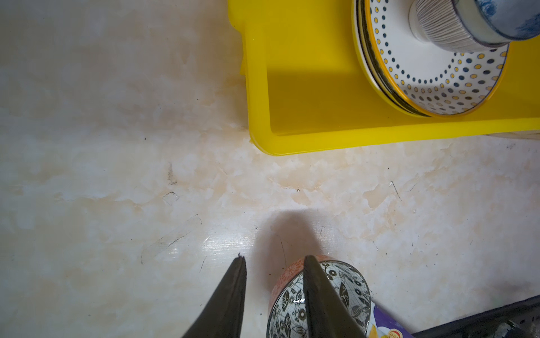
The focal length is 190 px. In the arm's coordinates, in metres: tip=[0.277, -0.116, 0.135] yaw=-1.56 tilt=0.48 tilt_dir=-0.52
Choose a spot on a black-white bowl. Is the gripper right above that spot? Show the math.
Black-white bowl: pixel (347, 281)
Going straight down, the gripper lands at: (242, 202)
Gap right in the image ≈ 0.118 m
Gap up in the image ≈ -0.087 m
Image right, in the arm's axes = (cos(yaw), sin(yaw)) = (cos(-1.56), sin(-1.56)) = (0.011, -1.000)
Image up, in the arm's axes = (-sin(yaw), cos(yaw)) = (1.000, 0.011)
Move = gap right * image right + gap up * image up = 0.118 * (0.011, -1.000) + (-0.087) * (1.000, 0.011) = (-0.086, -0.119) m
Target = tip + move = (0.277, -0.116) + (-0.086, -0.119) = (0.191, -0.235) m
Distance to move = sqrt((-0.086)^2 + (-0.119)^2) = 0.147 m
Lined up (within 0.02 m)? 0.147 >= 0.02, so no
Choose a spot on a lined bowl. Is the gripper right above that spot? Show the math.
Lined bowl: pixel (443, 26)
Going straight down, the gripper lands at: (242, 202)
Gap right in the image ≈ 0.172 m
Gap up in the image ≈ 0.159 m
Image right, in the arm's axes = (cos(yaw), sin(yaw)) = (cos(-1.56), sin(-1.56)) = (0.011, -1.000)
Image up, in the arm's axes = (-sin(yaw), cos(yaw)) = (1.000, 0.011)
Move = gap right * image right + gap up * image up = 0.172 * (0.011, -1.000) + 0.159 * (1.000, 0.011) = (0.161, -0.170) m
Target = tip + move = (0.277, -0.116) + (0.161, -0.170) = (0.438, -0.286) m
Distance to move = sqrt(0.161^2 + (-0.170)^2) = 0.234 m
Lined up (within 0.02 m)? 0.234 >= 0.02, so no
